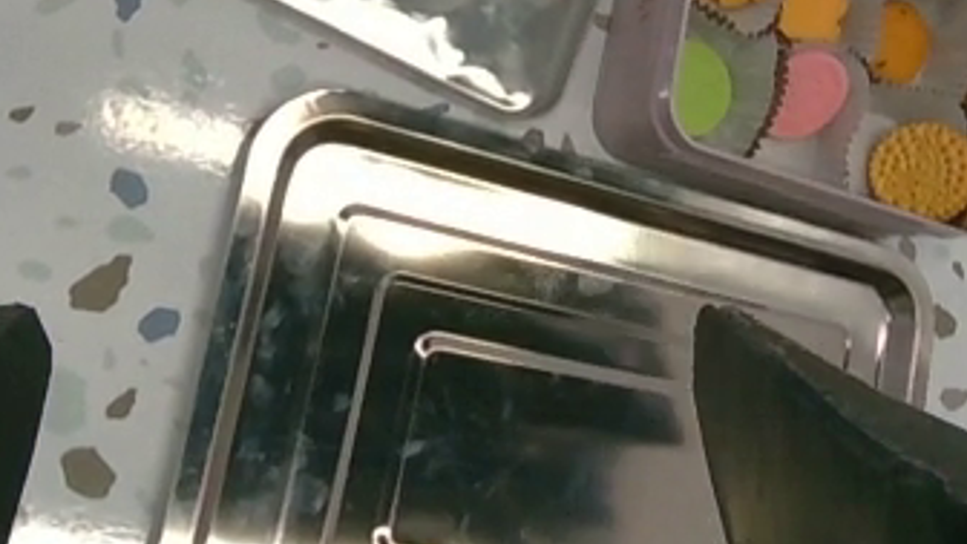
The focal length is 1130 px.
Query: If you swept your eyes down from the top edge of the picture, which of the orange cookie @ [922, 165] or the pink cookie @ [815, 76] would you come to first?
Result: the pink cookie
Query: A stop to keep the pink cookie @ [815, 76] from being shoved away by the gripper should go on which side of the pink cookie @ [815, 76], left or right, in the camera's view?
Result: right
